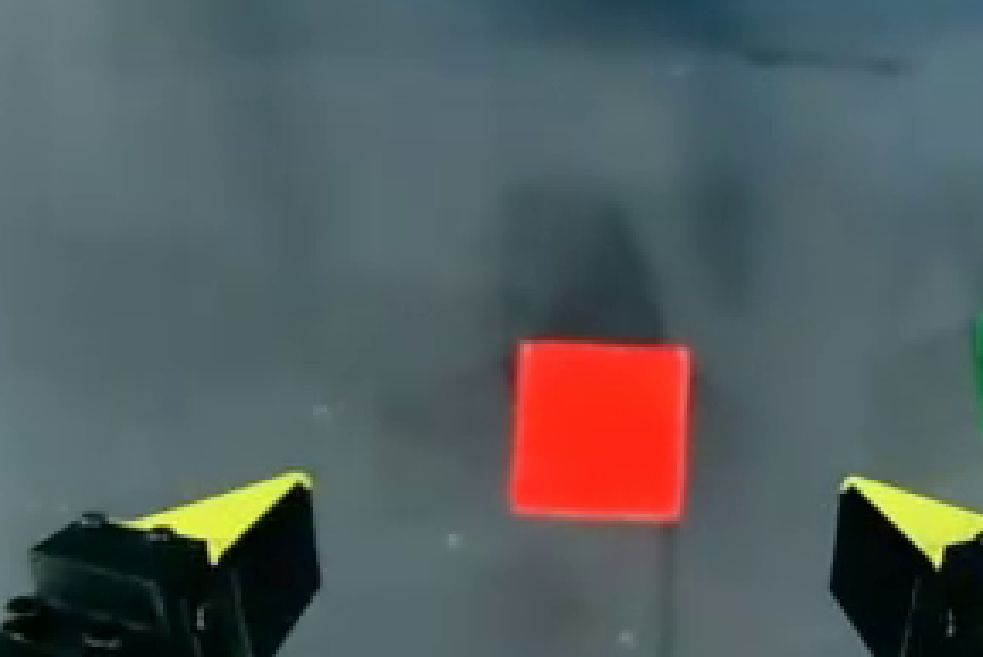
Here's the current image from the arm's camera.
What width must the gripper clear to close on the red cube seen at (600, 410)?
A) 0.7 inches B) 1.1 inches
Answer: B
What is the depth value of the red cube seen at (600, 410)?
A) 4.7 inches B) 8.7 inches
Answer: A
